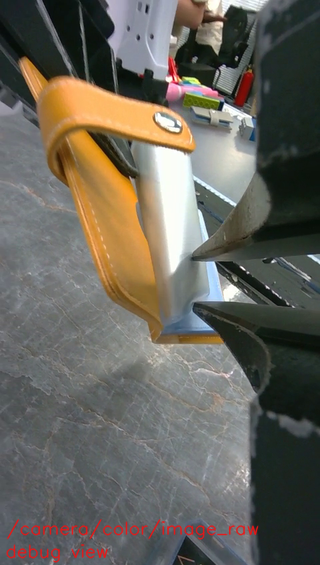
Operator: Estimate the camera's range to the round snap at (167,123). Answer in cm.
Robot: The depth is 8.6 centimetres.
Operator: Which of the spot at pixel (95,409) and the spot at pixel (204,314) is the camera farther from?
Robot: I think the spot at pixel (95,409).
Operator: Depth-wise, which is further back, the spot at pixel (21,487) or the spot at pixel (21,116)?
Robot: the spot at pixel (21,116)
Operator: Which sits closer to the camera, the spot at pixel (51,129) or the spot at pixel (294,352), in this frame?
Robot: That's the spot at pixel (294,352).
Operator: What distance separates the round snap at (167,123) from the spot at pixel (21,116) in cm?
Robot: It's about 62.8 centimetres.
